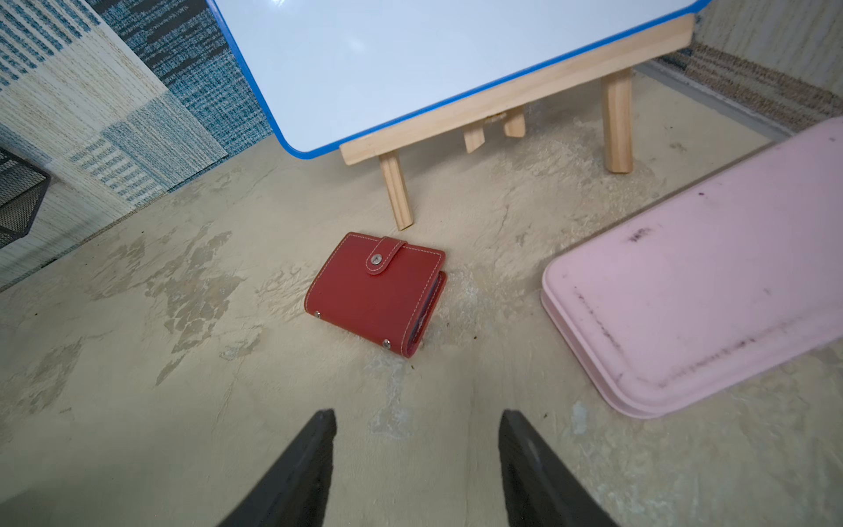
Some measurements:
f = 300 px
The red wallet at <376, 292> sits 14.4 centimetres from the gripper's fingertips.
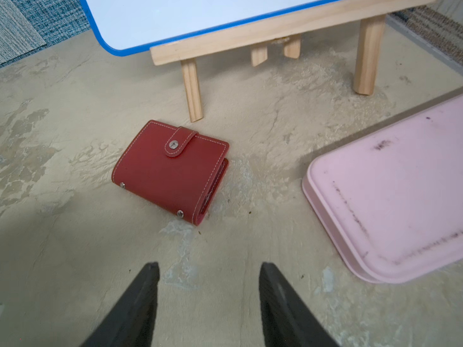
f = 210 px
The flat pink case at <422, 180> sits 16.2 centimetres from the gripper's fingertips.
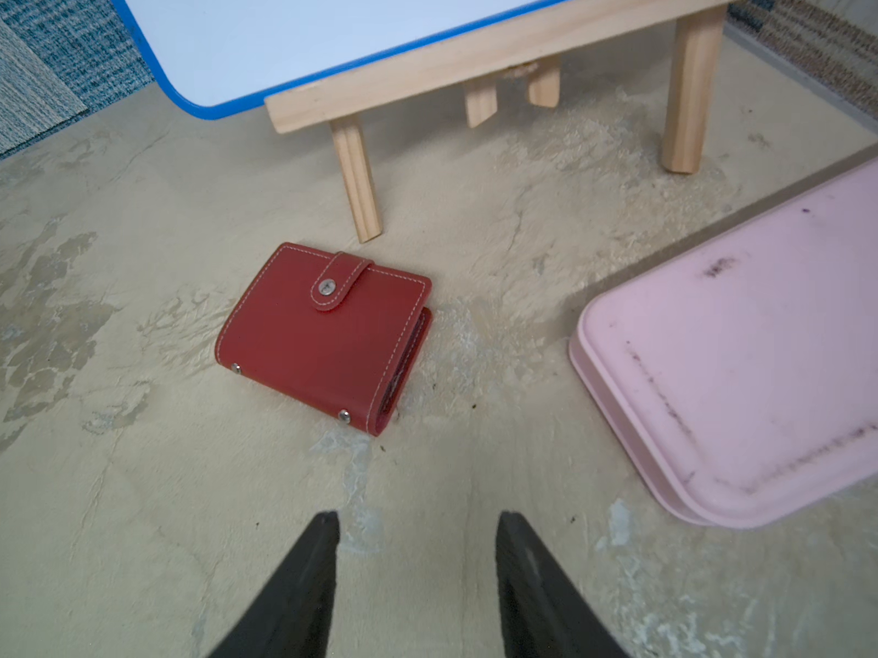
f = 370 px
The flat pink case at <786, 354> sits 14.4 centimetres from the gripper's fingertips.
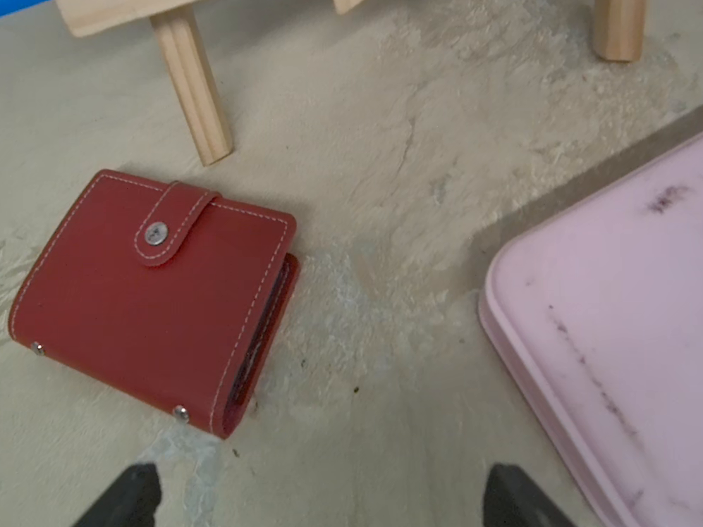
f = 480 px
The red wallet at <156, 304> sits 11.3 centimetres from the gripper's fingertips.
